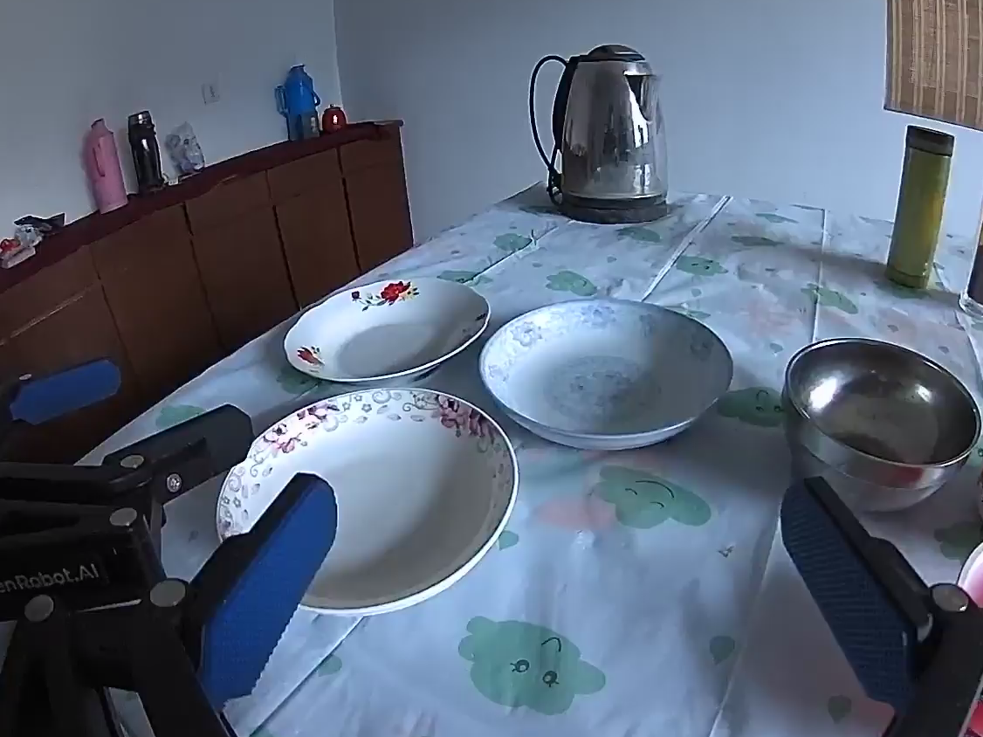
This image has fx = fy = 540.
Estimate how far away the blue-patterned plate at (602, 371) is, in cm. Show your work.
Real size ≈ 17.2 cm
Opposite edges: (481, 374), (732, 374)
Apparent size = 732 − 481 = 251 px
Distance from the camera = focal length × real size / apparent size = 540 × 17.2 / 251 = 37.0 cm
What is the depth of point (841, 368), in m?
0.320
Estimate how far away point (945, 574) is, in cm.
21.3
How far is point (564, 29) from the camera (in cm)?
189.2
